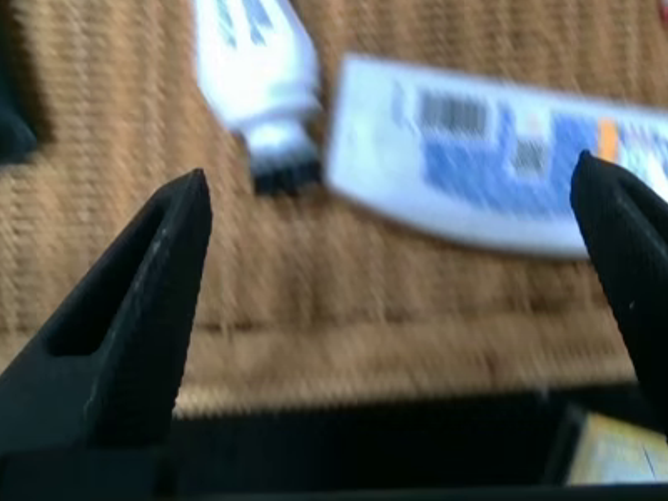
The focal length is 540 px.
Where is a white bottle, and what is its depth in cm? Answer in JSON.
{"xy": [259, 74], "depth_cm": 18.1}
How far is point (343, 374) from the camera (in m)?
0.162
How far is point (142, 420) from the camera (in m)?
0.083
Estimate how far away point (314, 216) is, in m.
0.220
